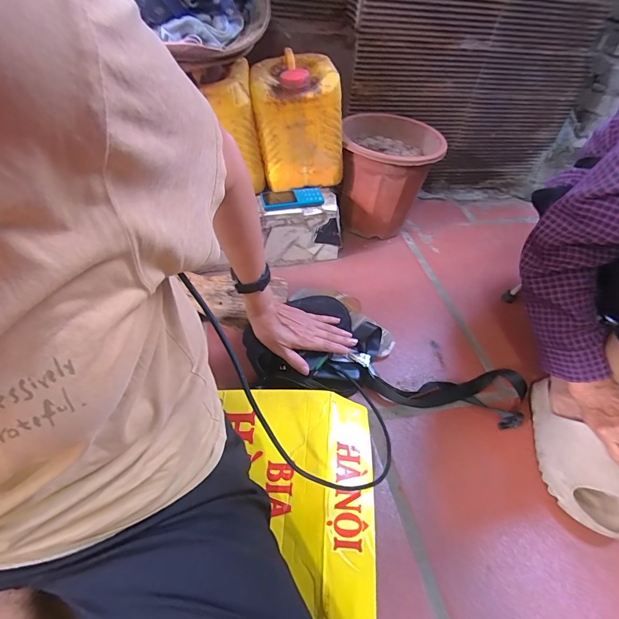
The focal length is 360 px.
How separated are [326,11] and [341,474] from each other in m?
0.974

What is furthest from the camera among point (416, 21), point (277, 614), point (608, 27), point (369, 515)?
point (608, 27)

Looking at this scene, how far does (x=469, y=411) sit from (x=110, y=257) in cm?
59.2

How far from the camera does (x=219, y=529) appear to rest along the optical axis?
34.7cm

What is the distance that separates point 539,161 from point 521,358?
29.74 inches

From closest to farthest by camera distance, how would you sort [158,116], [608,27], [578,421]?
[158,116] < [578,421] < [608,27]

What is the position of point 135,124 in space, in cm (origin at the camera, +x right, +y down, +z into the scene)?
(-7.5, -8.0, 15.7)

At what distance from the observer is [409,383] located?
2.070 feet

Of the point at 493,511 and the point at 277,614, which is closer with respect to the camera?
the point at 277,614

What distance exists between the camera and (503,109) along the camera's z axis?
994 mm

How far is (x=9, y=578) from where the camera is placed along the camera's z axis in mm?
302

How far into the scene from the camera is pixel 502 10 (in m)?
0.837

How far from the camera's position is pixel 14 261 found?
0.480 ft

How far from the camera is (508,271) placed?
2.801 feet

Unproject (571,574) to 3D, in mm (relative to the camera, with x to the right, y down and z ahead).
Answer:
(334, 338, 463)

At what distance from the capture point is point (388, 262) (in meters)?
0.855

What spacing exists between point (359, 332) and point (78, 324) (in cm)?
51.4

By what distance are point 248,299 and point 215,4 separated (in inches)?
18.88

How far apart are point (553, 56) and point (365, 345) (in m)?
0.927

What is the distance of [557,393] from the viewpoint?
59.1cm

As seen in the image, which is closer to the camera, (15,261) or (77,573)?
(15,261)

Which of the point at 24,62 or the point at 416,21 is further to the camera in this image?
the point at 416,21

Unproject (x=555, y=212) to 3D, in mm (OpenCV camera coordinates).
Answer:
(339, -133, 501)
